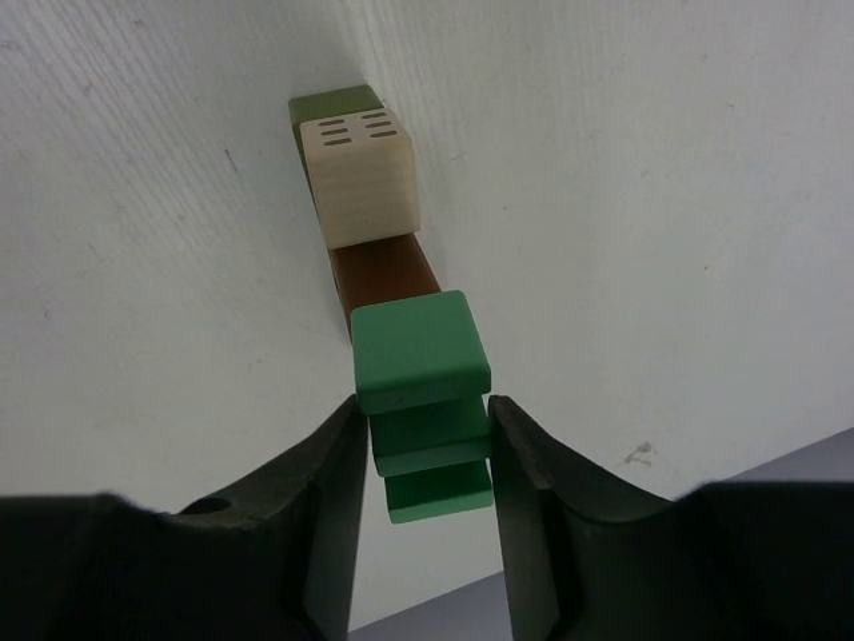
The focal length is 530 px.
Checking: how far is the green block at (418, 350) from my camera right now (centimeters)? Roughly is fine.
Answer:
12 centimetres
